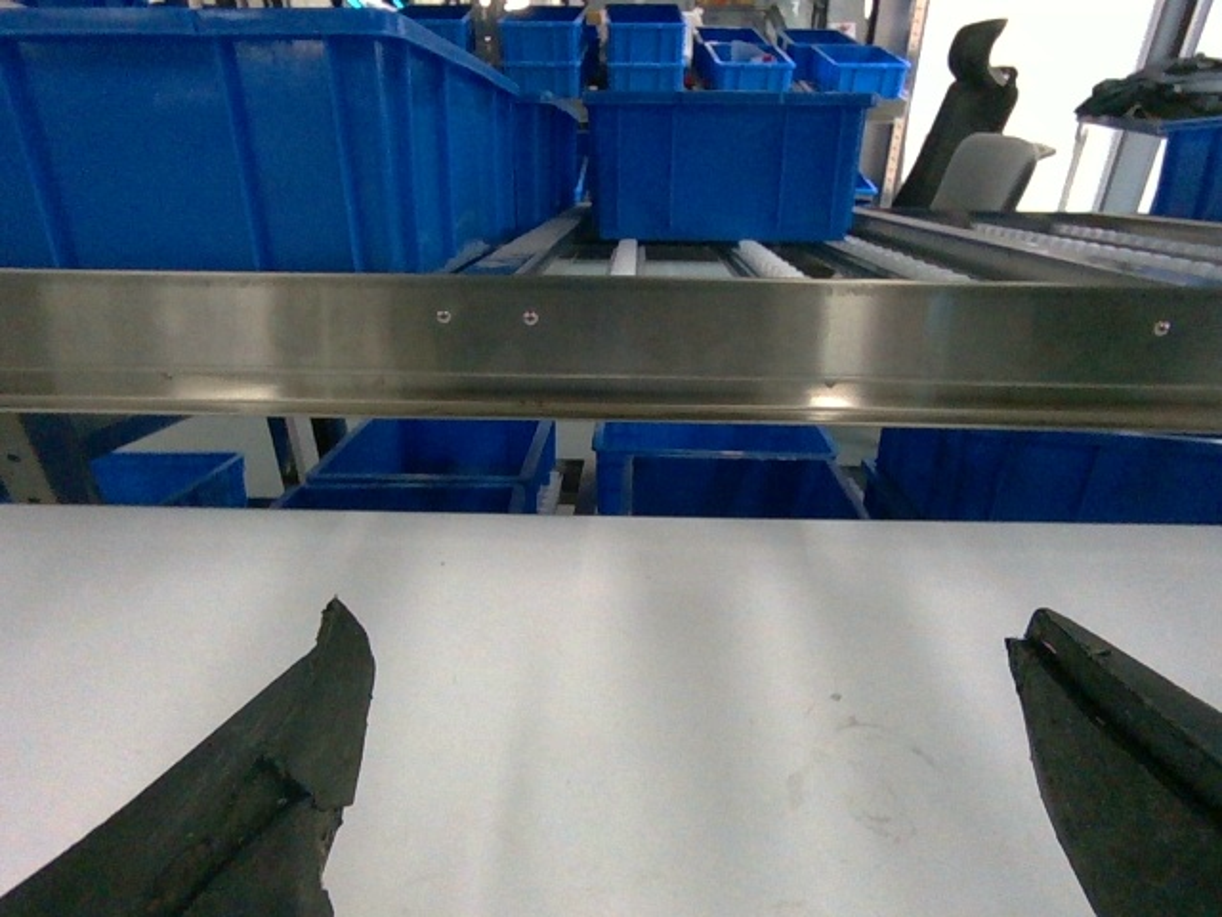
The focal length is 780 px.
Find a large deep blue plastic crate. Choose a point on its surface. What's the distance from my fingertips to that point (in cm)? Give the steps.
Where the fingertips would meet: pixel (696, 652), depth ≈ 10.0 cm
Large deep blue plastic crate: pixel (799, 138), depth ≈ 91.3 cm
Forward = object depth - fingertip depth = 91.3 - 10.0 = 81.3 cm
Right of the fingertips ≈ 19.3 cm
Down from the fingertips ≈ -42.6 cm
Total distance = sqrt(forward^2 + right^2 + down^2) = sqrt(81.3^2 + 19.3^2 + (-42.6)^2) = 93.8 cm
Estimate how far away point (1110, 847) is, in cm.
8.6
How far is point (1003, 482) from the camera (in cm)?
86.3
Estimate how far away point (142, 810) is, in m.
0.068
